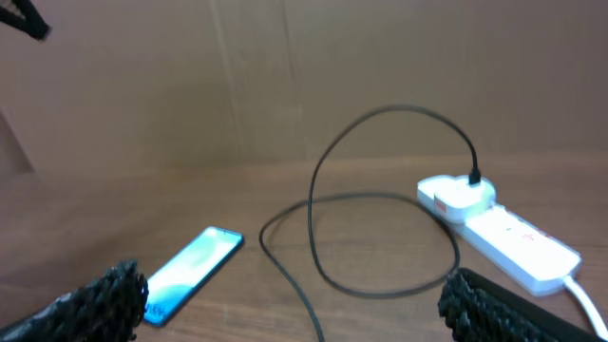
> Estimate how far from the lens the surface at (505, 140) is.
564 millimetres.
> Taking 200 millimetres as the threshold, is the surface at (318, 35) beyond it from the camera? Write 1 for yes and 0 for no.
1
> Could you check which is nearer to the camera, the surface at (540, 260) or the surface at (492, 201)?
The surface at (540, 260).
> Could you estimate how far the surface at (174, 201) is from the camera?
596 millimetres.
